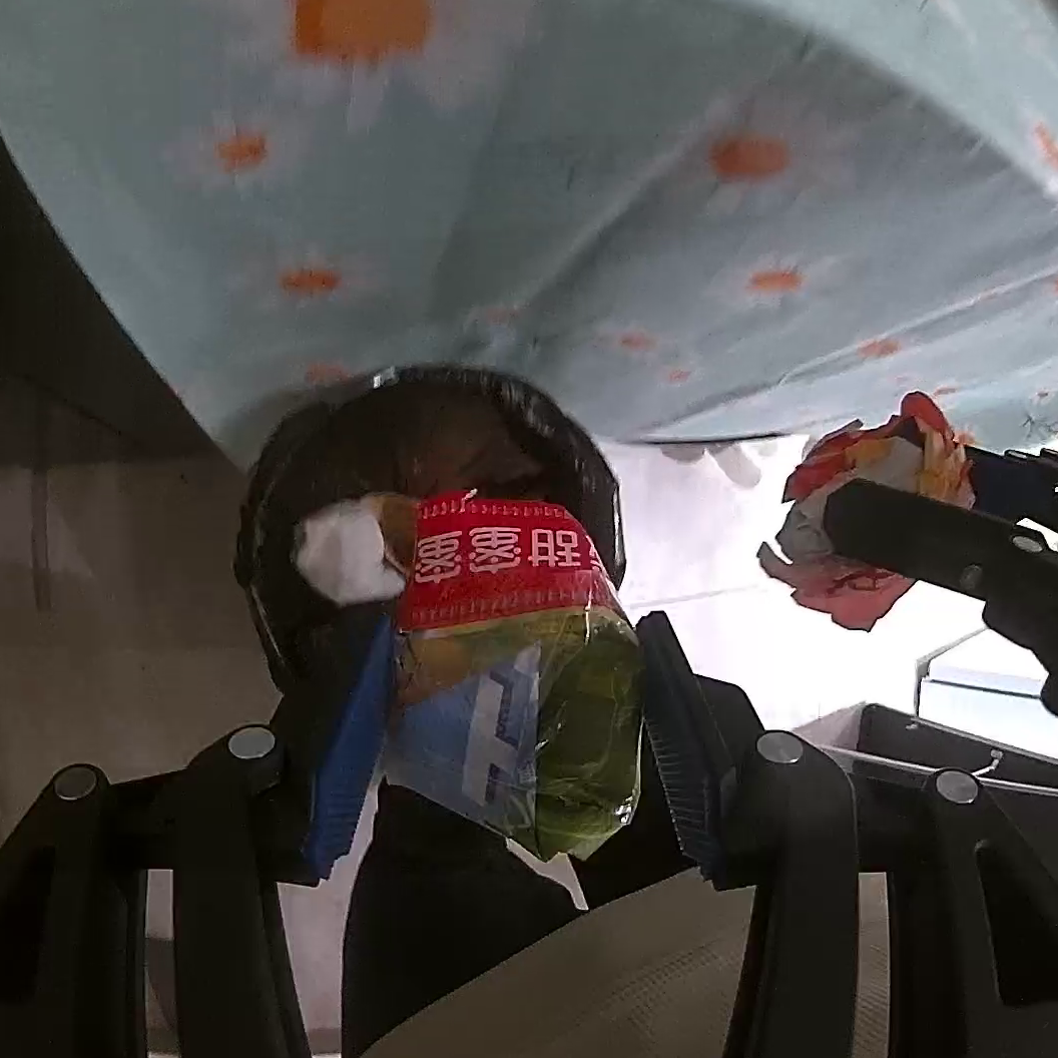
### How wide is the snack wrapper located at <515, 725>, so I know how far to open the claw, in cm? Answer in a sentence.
The physical width of the snack wrapper located at <515, 725> comes out to 4.4 cm.

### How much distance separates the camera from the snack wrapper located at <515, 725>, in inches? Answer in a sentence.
The camera sees the snack wrapper located at <515, 725> at a depth of 3.9 in.

